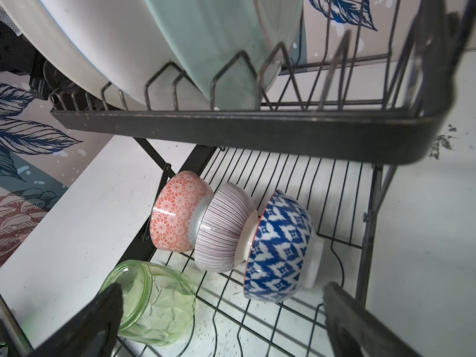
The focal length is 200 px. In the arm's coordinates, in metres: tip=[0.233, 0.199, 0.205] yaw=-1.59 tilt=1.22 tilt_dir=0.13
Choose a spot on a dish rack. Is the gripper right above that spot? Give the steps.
Dish rack: pixel (327, 150)
Where the gripper would land: (284, 334)
Offset right in the picture: about 0.056 m
Offset up in the picture: about 0.030 m
Picture right, in the arm's axes = (cos(yaw), sin(yaw)) = (cos(-1.59), sin(-1.59)) = (-0.019, -1.000)
Picture up, in the arm's axes = (-sin(yaw), cos(yaw)) = (1.000, -0.019)
Move = offset right * picture right + offset up * picture up = 0.056 * (-0.019, -1.000) + 0.030 * (1.000, -0.019) = (0.029, -0.057) m
Target = tip + move = (0.233, 0.199) + (0.029, -0.057) = (0.262, 0.142) m
Distance to move = sqrt(0.029^2 + (-0.057)^2) = 0.064 m
Lined up (within 0.02 m)? 0.064 >= 0.02, so no
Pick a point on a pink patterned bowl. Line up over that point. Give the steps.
Pink patterned bowl: pixel (183, 192)
Where the gripper would land: (284, 334)
Offset right in the picture: about -0.085 m
Offset up in the picture: about 0.133 m
Picture right, in the arm's axes = (cos(yaw), sin(yaw)) = (cos(-1.59), sin(-1.59)) = (-0.019, -1.000)
Picture up, in the arm's axes = (-sin(yaw), cos(yaw)) = (1.000, -0.019)
Move = offset right * picture right + offset up * picture up = -0.085 * (-0.019, -1.000) + 0.133 * (1.000, -0.019) = (0.135, 0.082) m
Target = tip + move = (0.233, 0.199) + (0.135, 0.082) = (0.368, 0.281) m
Distance to move = sqrt(0.135^2 + 0.082^2) = 0.158 m
Already lined up (within 0.02 m)? 0.158 >= 0.02, so no
